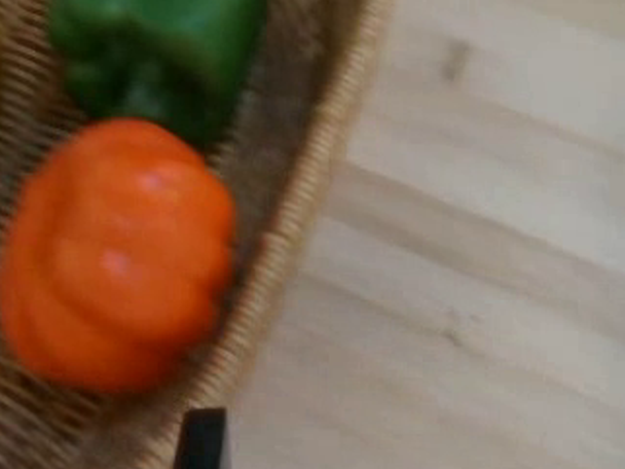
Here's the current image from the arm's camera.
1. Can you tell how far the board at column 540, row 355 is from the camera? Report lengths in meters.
0.398 m
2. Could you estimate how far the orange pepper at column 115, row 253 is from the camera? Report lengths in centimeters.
32.5 cm
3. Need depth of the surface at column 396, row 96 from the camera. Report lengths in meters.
0.442 m
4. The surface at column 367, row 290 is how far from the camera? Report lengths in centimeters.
40.7 cm
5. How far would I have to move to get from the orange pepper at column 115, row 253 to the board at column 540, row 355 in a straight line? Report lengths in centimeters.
15.4 cm
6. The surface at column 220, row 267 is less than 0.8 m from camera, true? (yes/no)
yes
